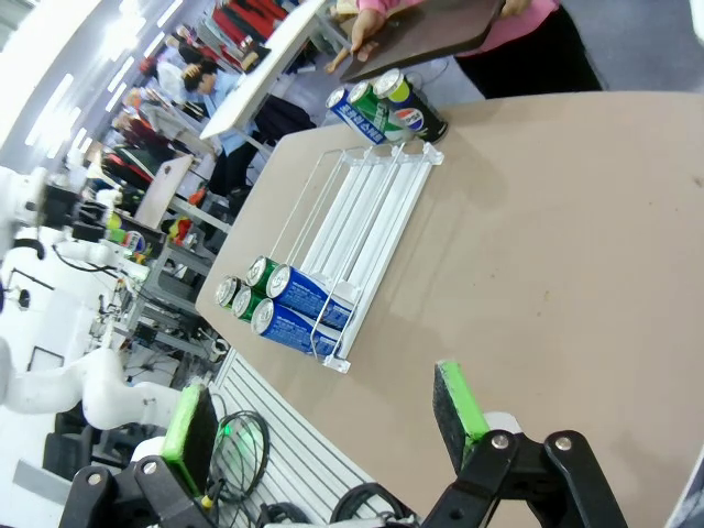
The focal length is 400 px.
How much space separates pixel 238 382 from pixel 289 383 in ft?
1.529

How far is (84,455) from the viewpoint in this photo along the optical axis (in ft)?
8.126

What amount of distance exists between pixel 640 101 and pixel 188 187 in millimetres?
4407

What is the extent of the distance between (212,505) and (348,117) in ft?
3.202

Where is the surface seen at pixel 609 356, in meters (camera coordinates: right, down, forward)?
(0.252, 0.081, 0.330)

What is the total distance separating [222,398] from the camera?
1.071m

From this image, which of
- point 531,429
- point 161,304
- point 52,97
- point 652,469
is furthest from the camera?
point 52,97

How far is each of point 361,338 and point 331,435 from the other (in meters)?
0.150

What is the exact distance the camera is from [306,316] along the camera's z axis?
0.558 meters

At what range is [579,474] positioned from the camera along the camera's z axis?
0.261 feet

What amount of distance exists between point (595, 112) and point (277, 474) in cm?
89.9

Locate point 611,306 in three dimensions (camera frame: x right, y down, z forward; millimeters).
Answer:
(264, 33, 349)

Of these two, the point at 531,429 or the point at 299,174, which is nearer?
the point at 531,429

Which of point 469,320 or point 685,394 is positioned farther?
point 469,320

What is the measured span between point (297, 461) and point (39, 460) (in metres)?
3.140

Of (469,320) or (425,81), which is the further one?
(425,81)

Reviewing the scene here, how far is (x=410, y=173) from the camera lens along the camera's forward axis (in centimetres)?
66.0

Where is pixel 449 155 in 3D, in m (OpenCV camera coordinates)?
(0.156, -0.192, 0.617)

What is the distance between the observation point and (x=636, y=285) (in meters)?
0.336

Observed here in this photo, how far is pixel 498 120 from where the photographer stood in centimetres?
56.9

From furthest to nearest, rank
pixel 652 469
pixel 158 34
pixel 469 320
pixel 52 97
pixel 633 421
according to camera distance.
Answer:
pixel 158 34 > pixel 52 97 > pixel 469 320 > pixel 633 421 > pixel 652 469

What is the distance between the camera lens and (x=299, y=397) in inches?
24.73

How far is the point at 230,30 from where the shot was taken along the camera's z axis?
8.555ft
